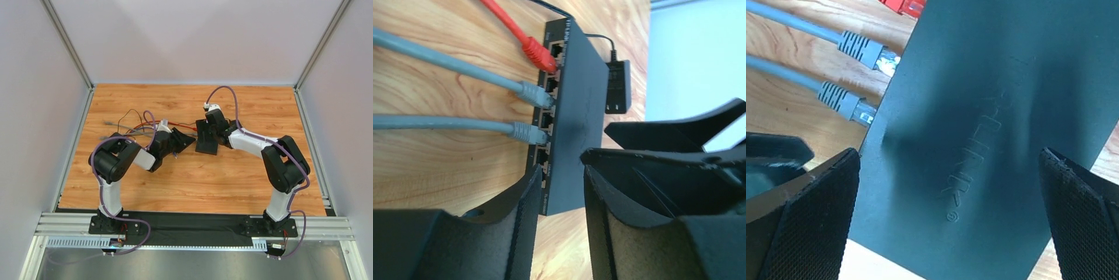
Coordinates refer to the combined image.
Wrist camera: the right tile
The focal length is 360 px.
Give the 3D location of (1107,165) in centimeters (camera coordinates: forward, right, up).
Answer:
(17.8, 8.9, -1.3)

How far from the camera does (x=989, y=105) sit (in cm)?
15.7

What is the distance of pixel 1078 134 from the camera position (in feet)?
0.502

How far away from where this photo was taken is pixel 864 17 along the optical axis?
185mm

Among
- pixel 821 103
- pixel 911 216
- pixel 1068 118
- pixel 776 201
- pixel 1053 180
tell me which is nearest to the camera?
pixel 776 201

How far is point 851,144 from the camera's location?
0.200m

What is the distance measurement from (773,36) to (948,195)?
0.422 feet

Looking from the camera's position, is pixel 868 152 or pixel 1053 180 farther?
pixel 868 152

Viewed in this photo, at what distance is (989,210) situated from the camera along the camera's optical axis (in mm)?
166

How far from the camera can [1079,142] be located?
0.154 m

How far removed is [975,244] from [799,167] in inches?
3.38

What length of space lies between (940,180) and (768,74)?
11.4 centimetres

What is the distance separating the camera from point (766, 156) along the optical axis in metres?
0.169

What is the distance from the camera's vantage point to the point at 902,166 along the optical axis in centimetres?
16.9

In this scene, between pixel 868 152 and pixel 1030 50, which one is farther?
pixel 868 152

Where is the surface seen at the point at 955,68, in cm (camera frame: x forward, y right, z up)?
(15.7, 1.0, 3.1)

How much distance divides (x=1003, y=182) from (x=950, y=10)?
8.0cm
